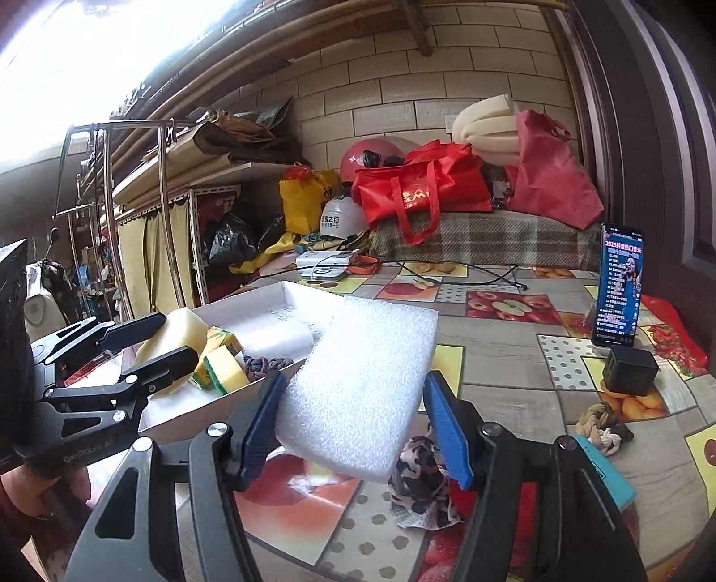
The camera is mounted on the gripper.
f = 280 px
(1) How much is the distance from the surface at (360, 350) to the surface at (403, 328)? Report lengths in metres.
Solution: 0.024 m
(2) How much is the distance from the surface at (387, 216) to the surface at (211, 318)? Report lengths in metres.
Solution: 0.569 m
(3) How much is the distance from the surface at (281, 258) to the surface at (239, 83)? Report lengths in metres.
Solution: 1.092 m
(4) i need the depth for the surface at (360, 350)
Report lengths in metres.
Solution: 0.129 m
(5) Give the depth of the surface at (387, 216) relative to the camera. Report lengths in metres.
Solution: 0.782 m
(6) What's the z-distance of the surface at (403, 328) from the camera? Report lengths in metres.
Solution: 0.135 m
